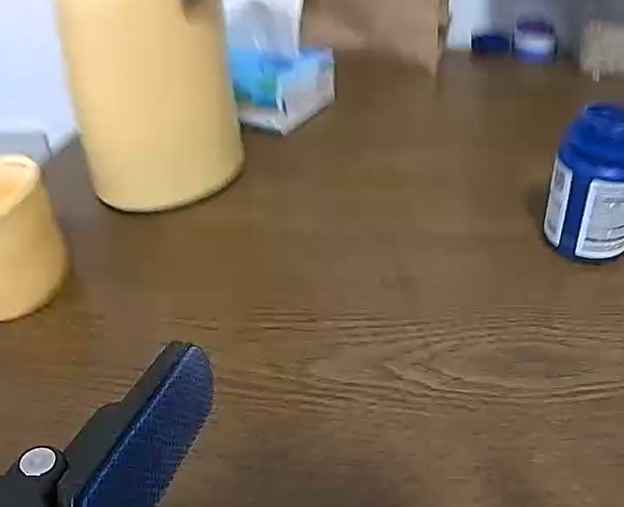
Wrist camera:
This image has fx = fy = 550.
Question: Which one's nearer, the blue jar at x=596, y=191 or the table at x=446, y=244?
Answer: The blue jar

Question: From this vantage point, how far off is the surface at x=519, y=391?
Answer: 26.2 centimetres

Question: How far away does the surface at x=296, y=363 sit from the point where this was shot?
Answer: 29.5 centimetres

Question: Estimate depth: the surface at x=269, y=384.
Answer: 28.5 centimetres

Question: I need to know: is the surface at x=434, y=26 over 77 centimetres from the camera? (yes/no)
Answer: No

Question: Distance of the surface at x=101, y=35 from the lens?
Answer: 33.7 centimetres

